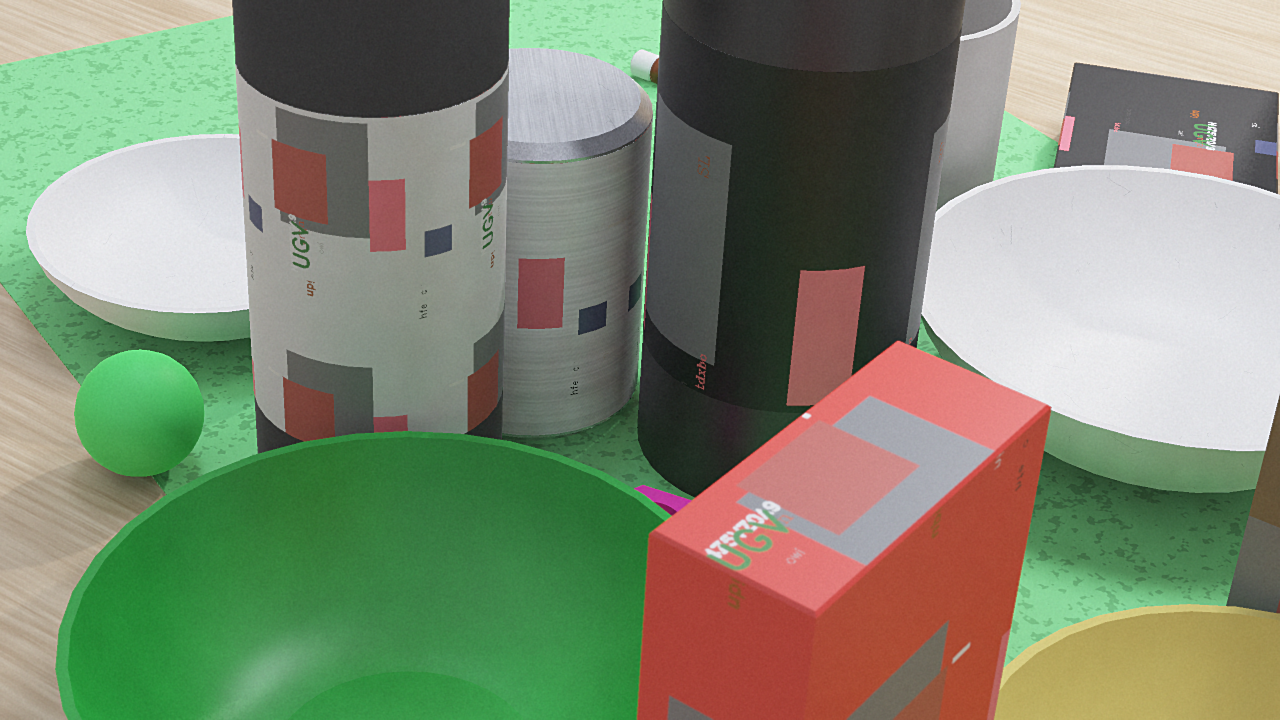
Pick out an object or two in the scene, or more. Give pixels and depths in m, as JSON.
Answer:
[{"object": "ball", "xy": [139, 413], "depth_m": 0.671}]

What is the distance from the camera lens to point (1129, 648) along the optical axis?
1.982 ft

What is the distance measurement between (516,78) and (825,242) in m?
0.123

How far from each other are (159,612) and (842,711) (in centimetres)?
23.9

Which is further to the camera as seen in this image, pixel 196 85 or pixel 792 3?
pixel 196 85

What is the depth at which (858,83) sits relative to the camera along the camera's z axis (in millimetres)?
613

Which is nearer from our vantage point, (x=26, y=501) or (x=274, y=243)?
(x=274, y=243)

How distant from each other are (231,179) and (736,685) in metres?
0.458

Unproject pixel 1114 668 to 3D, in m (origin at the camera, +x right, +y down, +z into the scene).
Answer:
(0.130, 0.084, 0.603)

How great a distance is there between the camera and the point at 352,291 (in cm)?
61.4

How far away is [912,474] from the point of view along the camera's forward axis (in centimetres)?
43.5

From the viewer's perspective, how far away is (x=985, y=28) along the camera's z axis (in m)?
0.820

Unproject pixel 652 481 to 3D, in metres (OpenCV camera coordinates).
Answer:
(0.004, 0.039, 0.707)

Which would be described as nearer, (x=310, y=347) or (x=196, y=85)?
(x=310, y=347)

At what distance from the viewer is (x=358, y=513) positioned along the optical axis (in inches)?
24.94

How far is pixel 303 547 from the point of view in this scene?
62.8 centimetres

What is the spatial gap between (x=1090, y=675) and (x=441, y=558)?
0.609ft

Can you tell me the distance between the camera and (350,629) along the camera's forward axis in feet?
2.054
